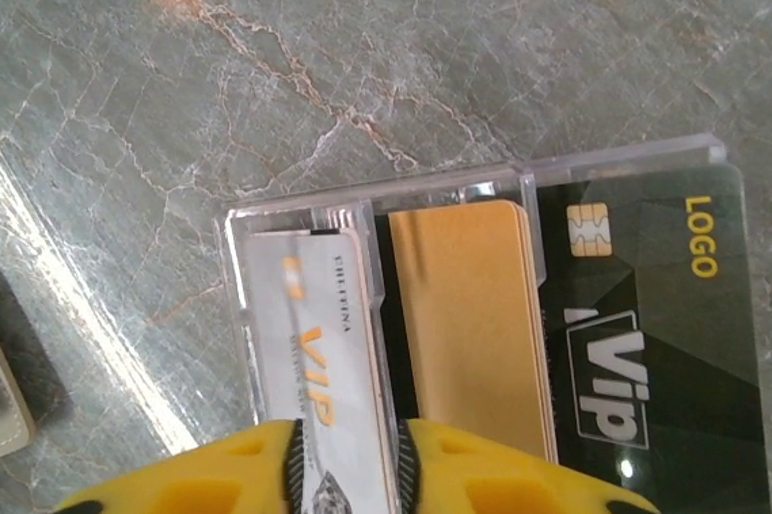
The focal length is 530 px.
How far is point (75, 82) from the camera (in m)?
0.168
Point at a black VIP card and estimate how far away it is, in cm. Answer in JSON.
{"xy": [645, 331], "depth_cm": 10.7}
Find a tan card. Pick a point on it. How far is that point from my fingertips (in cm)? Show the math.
Where the fingertips would meet: pixel (353, 444), depth ≈ 9.3 cm
Tan card: pixel (468, 318), depth ≈ 11.5 cm
Ahead = object depth - fingertip depth = 11.5 - 9.3 = 2.2 cm
Right of the fingertips ≈ 2.5 cm
Down from the fingertips ≈ -1.9 cm
Straight-line distance = √(ahead² + right² + down²) = √(2.2² + 2.5² + (-1.9)²) = 3.8 cm
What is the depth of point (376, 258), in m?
0.120
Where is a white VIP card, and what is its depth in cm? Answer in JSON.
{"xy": [319, 358], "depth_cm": 13.6}
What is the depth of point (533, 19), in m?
0.155
